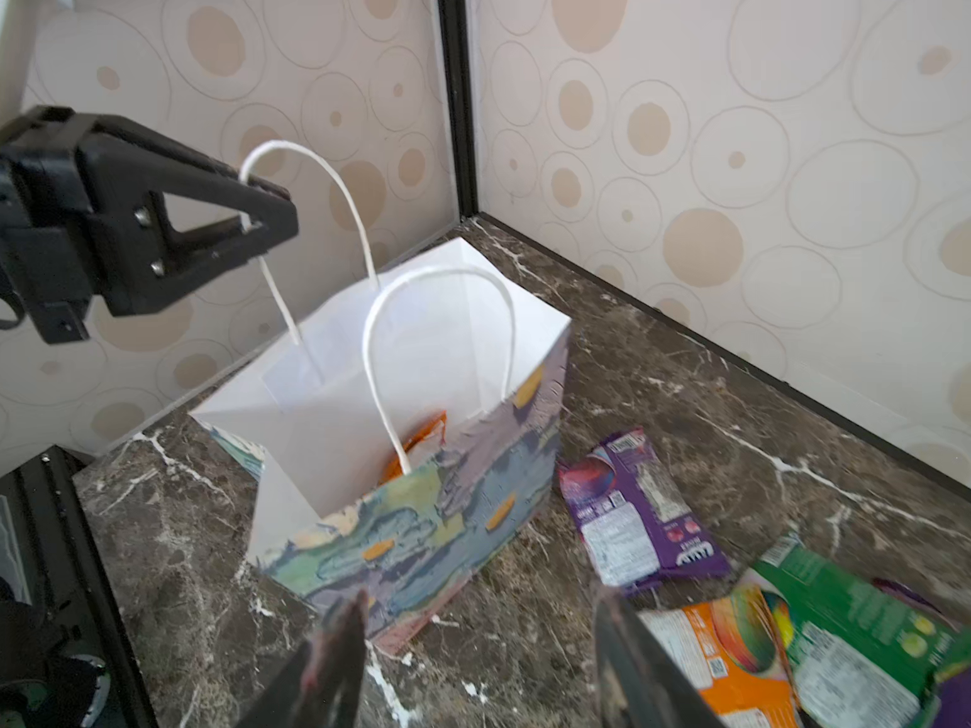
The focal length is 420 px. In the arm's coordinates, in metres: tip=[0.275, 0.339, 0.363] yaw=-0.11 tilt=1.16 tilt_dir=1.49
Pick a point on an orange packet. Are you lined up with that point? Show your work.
Orange packet: pixel (720, 640)
Spot straight below the gripper: (500, 712)
Offset right in the picture ≈ 0.187 m
Offset up in the picture ≈ 0.042 m
Picture right, in the arm's axes = (cos(yaw), sin(yaw)) = (cos(-0.11), sin(-0.11)) = (0.994, -0.110)
Picture up, in the arm's axes = (-sin(yaw), cos(yaw)) = (0.110, 0.994)
Move = offset right · picture right + offset up · picture up = 0.187 · (0.994, -0.110) + 0.042 · (0.110, 0.994) = (0.190, 0.021) m
Target = tip + move = (0.275, 0.339) + (0.190, 0.021) = (0.465, 0.360) m
Distance to move = √(0.190² + 0.021²) = 0.191 m
Lined up (within 0.02 m)? 0.191 ≥ 0.02, so no
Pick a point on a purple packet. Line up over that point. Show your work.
Purple packet: pixel (644, 535)
Spot straight below the gripper: (500, 712)
Offset right in the picture ≈ 0.146 m
Offset up in the picture ≈ 0.126 m
Picture right, in the arm's axes = (cos(yaw), sin(yaw)) = (cos(-0.11), sin(-0.11)) = (0.994, -0.110)
Picture up, in the arm's axes = (-sin(yaw), cos(yaw)) = (0.110, 0.994)
Move = offset right · picture right + offset up · picture up = 0.146 · (0.994, -0.110) + 0.126 · (0.110, 0.994) = (0.159, 0.109) m
Target = tip + move = (0.275, 0.339) + (0.159, 0.109) = (0.434, 0.448) m
Distance to move = √(0.159² + 0.109²) = 0.193 m
Lined up before the move (within 0.02 m)? 0.193 ≥ 0.02, so no
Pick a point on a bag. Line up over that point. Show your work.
Bag: pixel (435, 339)
Spot straight below the gripper: (500, 712)
Offset right in the picture ≈ -0.042 m
Offset up in the picture ≈ 0.229 m
Picture right, in the arm's axes = (cos(yaw), sin(yaw)) = (cos(-0.11), sin(-0.11)) = (0.994, -0.110)
Picture up, in the arm's axes = (-sin(yaw), cos(yaw)) = (0.110, 0.994)
Move = offset right · picture right + offset up · picture up = -0.042 · (0.994, -0.110) + 0.229 · (0.110, 0.994) = (-0.017, 0.232) m
Target = tip + move = (0.275, 0.339) + (-0.017, 0.232) = (0.258, 0.571) m
Distance to move = √((-0.017)² + 0.232²) = 0.233 m
Lined up before the move (within 0.02 m)? 0.233 ≥ 0.02, so no
